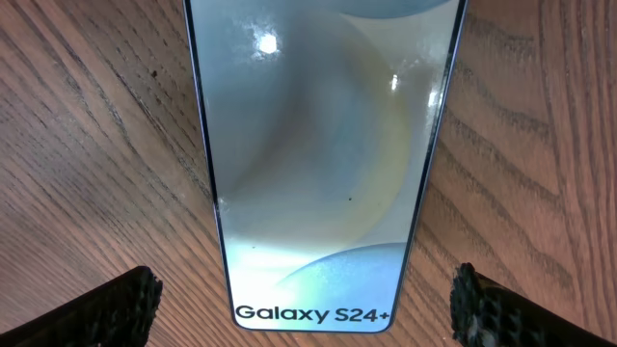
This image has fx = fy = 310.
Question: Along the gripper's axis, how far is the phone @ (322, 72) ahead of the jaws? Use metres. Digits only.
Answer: 0.023

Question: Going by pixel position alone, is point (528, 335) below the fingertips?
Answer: yes

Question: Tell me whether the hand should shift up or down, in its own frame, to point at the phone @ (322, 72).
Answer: up

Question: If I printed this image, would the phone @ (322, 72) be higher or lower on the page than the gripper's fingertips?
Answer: higher

